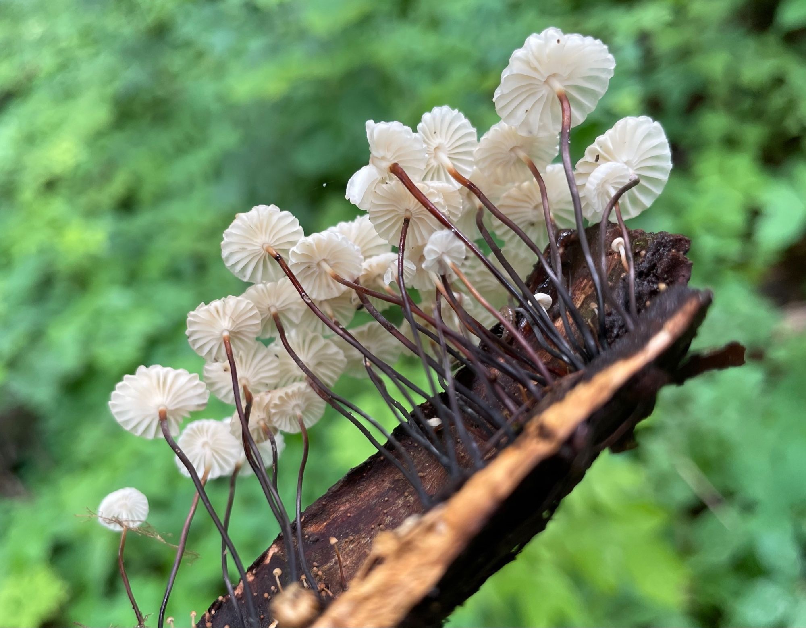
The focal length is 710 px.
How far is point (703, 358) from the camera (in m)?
0.072
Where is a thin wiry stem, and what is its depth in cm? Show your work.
Position in the image: (578, 205)
Edges: (556, 84), (597, 353)
Span in the image = sqrt((597 - 556)^2 + (353 - 84)^2) = 272 px
Actual span ≈ 3.0 cm
Depth = focal length * actual span / span in the image = 710 * 3.0 / 272 = 7.8 cm
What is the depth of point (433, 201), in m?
0.080
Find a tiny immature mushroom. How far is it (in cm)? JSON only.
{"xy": [339, 561], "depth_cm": 7.5}
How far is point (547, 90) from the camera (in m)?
0.081
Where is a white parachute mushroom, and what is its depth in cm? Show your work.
Position in the image: (550, 79)
Edges: (499, 114), (607, 48)
Span in the image = sqrt((607 - 499)^2 + (114 - 48)^2) = 127 px
Actual span ≈ 1.4 cm
Depth = focal length * actual span / span in the image = 710 * 1.4 / 127 = 7.8 cm
